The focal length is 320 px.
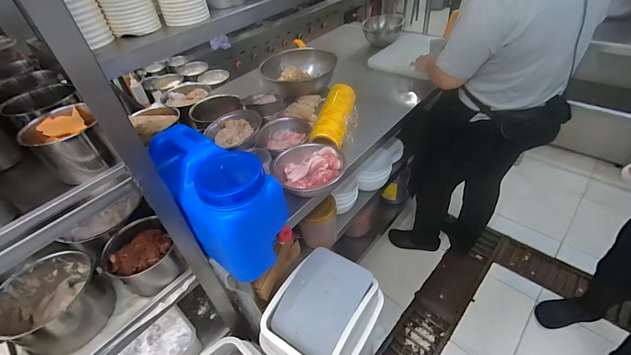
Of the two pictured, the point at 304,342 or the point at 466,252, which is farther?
the point at 466,252

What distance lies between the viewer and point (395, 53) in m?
1.385

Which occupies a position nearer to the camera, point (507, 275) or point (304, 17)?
point (507, 275)

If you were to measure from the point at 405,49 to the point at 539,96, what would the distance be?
588mm

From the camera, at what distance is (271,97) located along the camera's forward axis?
1.033 metres

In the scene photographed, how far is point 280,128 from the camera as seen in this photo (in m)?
1.026

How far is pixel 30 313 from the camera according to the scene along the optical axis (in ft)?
2.150

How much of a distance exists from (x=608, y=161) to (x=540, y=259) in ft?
2.723

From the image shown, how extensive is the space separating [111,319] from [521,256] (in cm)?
180.4

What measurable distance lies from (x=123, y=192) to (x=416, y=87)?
3.574 ft

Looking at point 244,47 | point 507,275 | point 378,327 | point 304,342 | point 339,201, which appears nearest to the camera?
point 304,342

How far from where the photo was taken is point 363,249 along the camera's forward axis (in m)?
1.603

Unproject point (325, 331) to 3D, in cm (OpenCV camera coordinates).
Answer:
(2.8, 41.1, 84.4)

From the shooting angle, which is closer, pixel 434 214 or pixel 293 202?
pixel 293 202

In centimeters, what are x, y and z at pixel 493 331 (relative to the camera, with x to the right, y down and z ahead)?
(78.6, 67.9, 139.6)

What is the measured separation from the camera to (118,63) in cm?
60.2

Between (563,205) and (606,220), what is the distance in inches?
8.51

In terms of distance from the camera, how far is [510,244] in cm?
171.0

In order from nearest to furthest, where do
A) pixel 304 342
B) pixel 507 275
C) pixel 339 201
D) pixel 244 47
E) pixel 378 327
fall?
pixel 304 342 → pixel 378 327 → pixel 339 201 → pixel 507 275 → pixel 244 47

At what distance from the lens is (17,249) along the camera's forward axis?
430mm

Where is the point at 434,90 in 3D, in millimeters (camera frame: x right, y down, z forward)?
(457, -335, 1217)

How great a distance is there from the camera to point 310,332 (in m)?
0.848

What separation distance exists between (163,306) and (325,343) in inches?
16.36
